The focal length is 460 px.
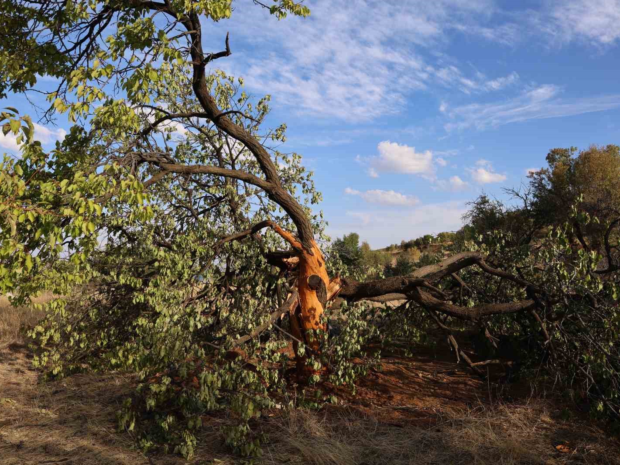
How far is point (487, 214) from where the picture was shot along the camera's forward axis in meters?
15.5

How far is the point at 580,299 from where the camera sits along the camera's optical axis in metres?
6.14

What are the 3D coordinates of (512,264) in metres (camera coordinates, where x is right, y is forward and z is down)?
(3.45, 7.80, 0.54)

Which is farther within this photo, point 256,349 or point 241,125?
point 241,125

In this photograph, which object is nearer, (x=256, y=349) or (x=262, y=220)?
(x=256, y=349)

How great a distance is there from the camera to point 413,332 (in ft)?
24.9

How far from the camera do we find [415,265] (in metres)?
18.7

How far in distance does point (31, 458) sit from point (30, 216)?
2986 millimetres

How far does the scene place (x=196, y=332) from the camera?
6.55 meters

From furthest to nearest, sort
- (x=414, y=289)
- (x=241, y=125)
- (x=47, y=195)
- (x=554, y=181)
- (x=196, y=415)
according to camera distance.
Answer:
(x=554, y=181), (x=241, y=125), (x=414, y=289), (x=196, y=415), (x=47, y=195)

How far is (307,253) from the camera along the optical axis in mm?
6586

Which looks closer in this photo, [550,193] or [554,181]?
[550,193]

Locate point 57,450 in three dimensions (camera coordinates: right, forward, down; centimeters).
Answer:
(-280, 509, 242)

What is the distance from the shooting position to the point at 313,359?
5.66 m

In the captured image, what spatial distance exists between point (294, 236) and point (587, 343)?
4.18m

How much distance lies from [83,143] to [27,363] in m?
5.79

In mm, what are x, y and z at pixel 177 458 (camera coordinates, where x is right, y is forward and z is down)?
(-1389, 4822, 2373)

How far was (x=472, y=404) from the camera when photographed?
5.99m

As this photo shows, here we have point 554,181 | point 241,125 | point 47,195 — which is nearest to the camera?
point 47,195

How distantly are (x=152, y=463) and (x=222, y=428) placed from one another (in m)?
0.76

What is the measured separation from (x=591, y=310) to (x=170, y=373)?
5243 millimetres

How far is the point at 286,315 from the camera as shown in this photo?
7.04m

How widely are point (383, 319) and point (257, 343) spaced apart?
309 cm
